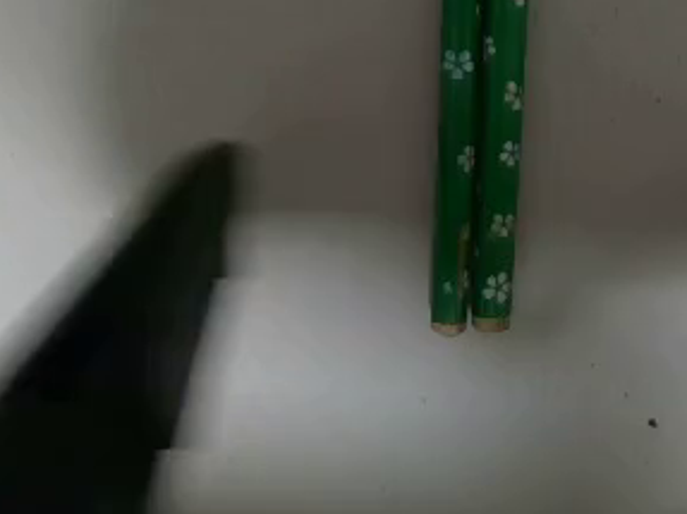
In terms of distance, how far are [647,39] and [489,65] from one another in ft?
0.091

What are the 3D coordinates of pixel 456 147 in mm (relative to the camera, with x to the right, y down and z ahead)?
(19, -19, 130)

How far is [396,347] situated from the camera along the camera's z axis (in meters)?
0.152

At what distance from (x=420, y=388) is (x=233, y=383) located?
0.119 feet

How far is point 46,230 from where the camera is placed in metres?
0.154

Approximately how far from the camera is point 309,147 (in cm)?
14.1

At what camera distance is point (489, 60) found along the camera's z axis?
0.125 m

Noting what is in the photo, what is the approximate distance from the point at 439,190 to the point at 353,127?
0.019 metres

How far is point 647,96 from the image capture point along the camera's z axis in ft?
0.418

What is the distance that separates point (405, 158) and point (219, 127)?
0.034 m

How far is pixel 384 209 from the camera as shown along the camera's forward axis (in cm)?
14.2

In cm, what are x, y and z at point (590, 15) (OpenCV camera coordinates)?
(4.1, -4.1, 12.5)

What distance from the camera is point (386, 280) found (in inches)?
5.79

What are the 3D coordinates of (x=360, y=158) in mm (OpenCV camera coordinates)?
(3, -18, 140)

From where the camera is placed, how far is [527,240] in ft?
0.458

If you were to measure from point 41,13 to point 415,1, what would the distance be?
0.065m

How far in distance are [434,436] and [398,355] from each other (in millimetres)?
19

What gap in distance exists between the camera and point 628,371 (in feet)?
0.477
